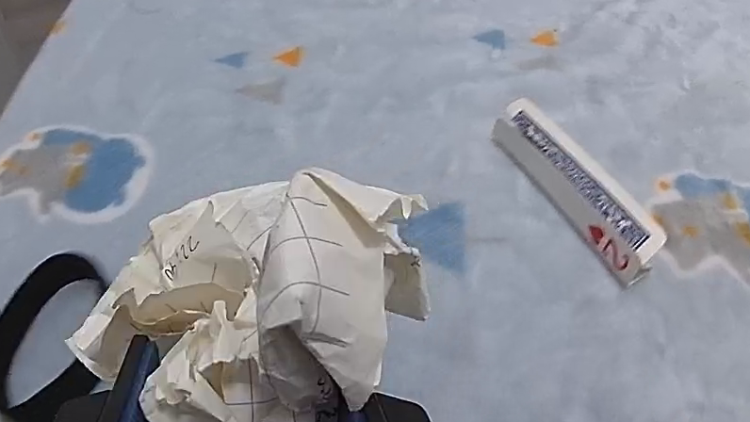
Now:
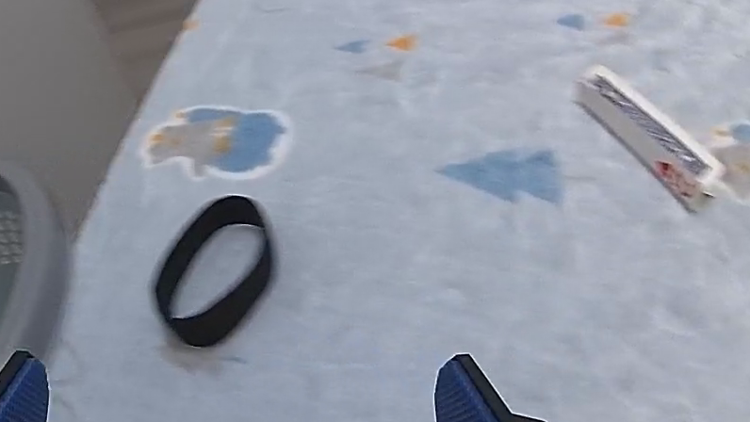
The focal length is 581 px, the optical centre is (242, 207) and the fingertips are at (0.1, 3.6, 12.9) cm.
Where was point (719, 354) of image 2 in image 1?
out of view
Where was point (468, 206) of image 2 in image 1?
[350, 273]
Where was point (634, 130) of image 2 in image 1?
[560, 182]
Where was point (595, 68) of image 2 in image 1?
[517, 101]
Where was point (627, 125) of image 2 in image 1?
[552, 175]
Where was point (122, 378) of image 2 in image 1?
out of view
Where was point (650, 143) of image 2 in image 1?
[578, 200]
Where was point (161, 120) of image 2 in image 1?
[13, 141]
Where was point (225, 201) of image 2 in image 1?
[60, 258]
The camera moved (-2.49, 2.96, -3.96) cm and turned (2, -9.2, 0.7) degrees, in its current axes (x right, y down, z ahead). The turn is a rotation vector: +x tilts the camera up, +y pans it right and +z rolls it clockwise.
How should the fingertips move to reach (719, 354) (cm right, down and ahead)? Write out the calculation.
Same point in image 1: out of view, so can't triangulate
Estimated depth ≈ 14.7 cm
Right of the camera ≈ 16.7 cm
Down from the camera ≈ 5.2 cm
Offset = (right, down, depth) - fingertips = (16.7, 5.2, 14.7) - (0.1, 3.6, 12.9) = (16.6, 1.6, 1.8) cm
If I closed now, would that point be between the fingertips? no
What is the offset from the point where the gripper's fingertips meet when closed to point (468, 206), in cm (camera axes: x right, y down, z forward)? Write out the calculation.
Same point in image 1: (350, 273)
Lens distortion: small
Corrected for the turn = (350, 273) rotated by (-2, 9.2, -0.7) degrees = (452, 295)
Disparity in y = 295 - 206 = 89 px
Pixels from centre = 295 - 207 = 88 px
Depth = (focal length · move down - pixels from centre · move ahead) / disparity = (581 · 2.96 - 88 · (-3.96)) / 89 = (1719.76 - (-348.48)) / 89 = 2068.24 / 89 = 23.2 cm
Right of the camera ≈ 9.6 cm
Down from the camera ≈ 0.0 cm
Offset = (right, down, depth) - fingertips = (9.6, 0.0, 23.2) - (0.1, 3.6, 12.9) = (9.5, -3.6, 10.3) cm
If I closed now, would that point be between the fingertips? no
